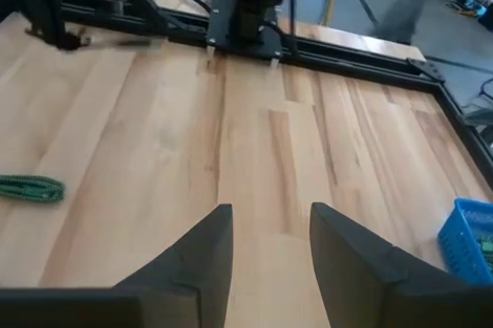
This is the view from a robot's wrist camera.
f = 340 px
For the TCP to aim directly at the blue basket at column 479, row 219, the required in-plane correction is 10 inches right and 5 inches down.
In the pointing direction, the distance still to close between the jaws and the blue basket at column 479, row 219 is 9 inches.
